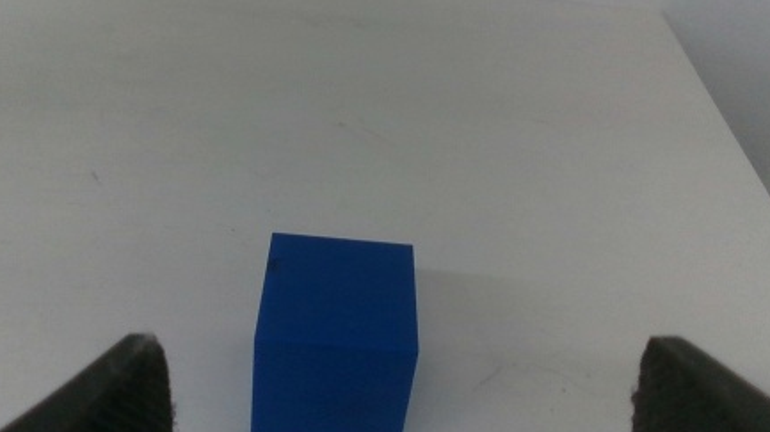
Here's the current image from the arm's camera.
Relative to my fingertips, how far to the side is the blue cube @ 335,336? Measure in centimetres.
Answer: left 1.4
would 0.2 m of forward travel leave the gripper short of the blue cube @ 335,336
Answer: No.
